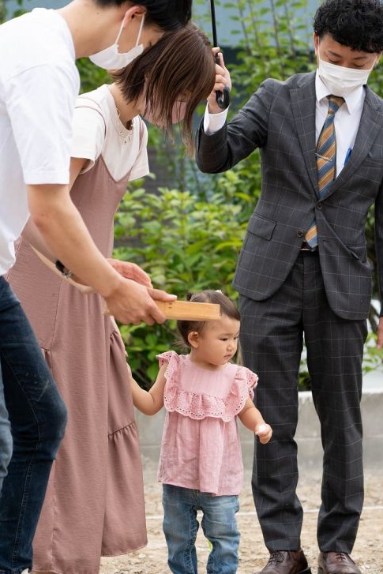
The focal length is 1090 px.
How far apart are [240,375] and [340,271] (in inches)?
20.5

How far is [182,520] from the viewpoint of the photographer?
3.54 meters

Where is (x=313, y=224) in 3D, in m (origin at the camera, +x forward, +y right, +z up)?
(3.75, 0.42, 0.21)

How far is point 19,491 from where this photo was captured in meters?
2.86

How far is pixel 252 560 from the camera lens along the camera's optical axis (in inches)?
166

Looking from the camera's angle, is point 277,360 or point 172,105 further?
point 277,360

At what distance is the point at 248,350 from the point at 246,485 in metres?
2.00

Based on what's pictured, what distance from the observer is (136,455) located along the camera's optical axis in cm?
337

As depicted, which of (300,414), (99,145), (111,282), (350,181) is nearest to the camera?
(111,282)

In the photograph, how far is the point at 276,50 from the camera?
6.77 metres

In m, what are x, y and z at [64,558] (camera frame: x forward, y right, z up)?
(3.15, -0.37, -0.79)

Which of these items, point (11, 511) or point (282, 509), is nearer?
point (11, 511)

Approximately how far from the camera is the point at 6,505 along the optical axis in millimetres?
2871

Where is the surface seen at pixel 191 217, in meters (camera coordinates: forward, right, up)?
(6.41, 0.00, 0.41)

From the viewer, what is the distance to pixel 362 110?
386cm

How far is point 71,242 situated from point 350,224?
5.17 feet

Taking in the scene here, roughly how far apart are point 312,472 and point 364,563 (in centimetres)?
162

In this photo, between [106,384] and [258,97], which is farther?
[258,97]

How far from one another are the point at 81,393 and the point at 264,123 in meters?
1.25

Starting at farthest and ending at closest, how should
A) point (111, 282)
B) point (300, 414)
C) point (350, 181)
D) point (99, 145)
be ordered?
point (300, 414) → point (350, 181) → point (99, 145) → point (111, 282)

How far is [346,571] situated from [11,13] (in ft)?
22.6

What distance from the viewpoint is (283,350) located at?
383 centimetres

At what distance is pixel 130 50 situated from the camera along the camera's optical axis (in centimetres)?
264
